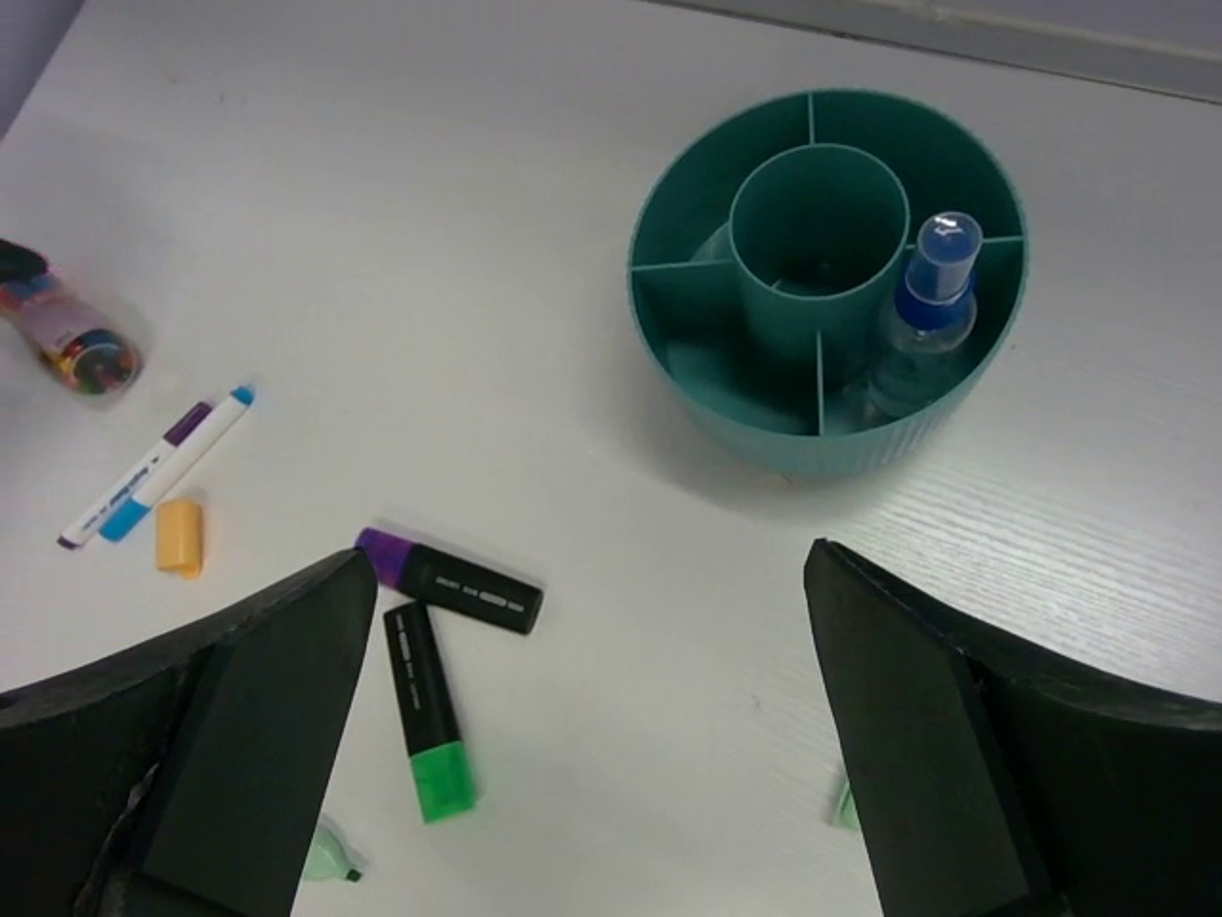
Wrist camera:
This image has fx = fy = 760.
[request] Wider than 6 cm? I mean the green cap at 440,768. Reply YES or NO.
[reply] NO
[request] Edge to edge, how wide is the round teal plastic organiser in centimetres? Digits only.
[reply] 15.5
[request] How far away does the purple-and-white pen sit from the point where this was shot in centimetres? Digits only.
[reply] 45.1
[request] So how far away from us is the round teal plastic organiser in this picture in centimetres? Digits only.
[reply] 31.9
